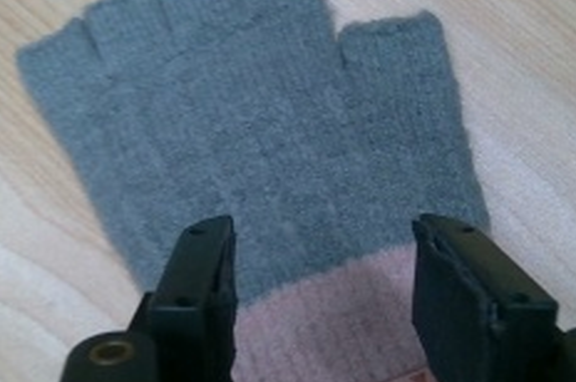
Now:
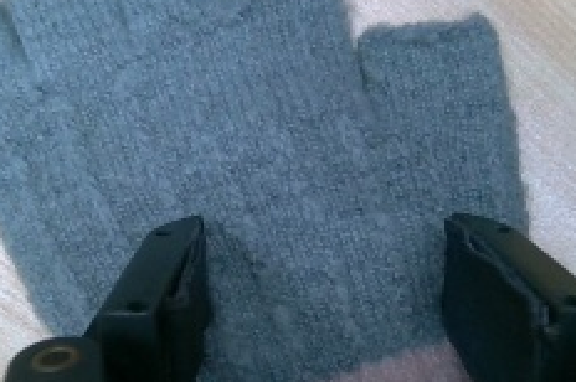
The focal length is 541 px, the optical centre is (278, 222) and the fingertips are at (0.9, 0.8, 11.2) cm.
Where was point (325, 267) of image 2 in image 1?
[318, 191]
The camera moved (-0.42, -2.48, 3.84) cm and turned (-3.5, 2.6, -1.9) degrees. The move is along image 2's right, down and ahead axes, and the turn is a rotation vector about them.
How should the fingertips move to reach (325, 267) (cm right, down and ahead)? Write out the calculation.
Match in image 1: (318, 191)
Lens distortion: small
Corrected for the turn = (318, 191) rotated by (3.5, -2.6, 1.9) degrees = (295, 159)
Shift in y = 159 - 267 = -108 px
Pixels from centre = 159 - 222 = -63 px
Depth = (focal length × move down - pixels from centre × move ahead) / shift = (541 × (-2.48) - (-63) × 3.84) / (-108) = (-1341.68 - (-241.92)) / (-108) = -1099.76 / (-108) = 10.2 cm
Right of the camera = (x - centre x) × depth / focal length = (325 - 278) × 10.2 / 541 = 0.9 cm
Down from the camera = (y - centre y) × depth / focal length = (267 - 222) × 10.2 / 541 = 0.8 cm
Offset = (right, down, depth) - fingertips = (0.9, 0.8, 10.2) - (0.9, 0.8, 11.2) = (0.0, 0.0, -1.0) cm
Between the fingers? yes
